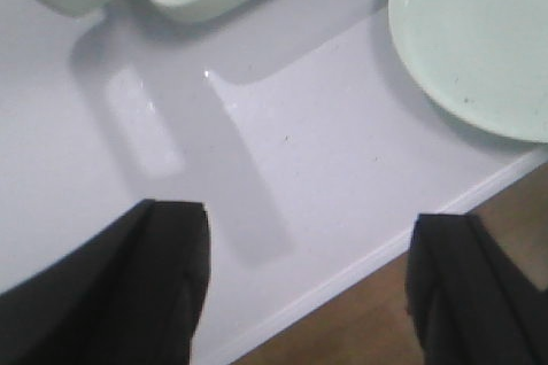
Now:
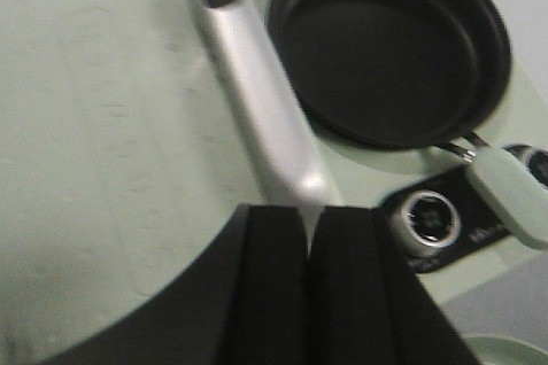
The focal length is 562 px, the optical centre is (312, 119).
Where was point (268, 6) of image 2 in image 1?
out of view
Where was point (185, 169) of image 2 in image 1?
out of view
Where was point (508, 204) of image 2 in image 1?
out of view
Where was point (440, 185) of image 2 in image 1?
out of view
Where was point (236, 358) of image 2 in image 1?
on the gripper
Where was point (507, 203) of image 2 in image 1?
out of view
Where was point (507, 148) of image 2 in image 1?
out of view
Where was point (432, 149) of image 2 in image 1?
out of view
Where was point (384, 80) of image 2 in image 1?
out of view
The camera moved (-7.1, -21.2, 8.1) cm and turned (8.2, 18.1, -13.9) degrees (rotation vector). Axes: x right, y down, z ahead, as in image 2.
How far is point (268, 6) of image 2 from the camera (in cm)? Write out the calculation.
In image 1: out of view, so can't triangulate
Estimated depth ~ 36.2 cm
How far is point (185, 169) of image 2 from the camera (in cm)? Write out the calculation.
In image 1: out of view, so can't triangulate
Estimated depth ~ 26.6 cm
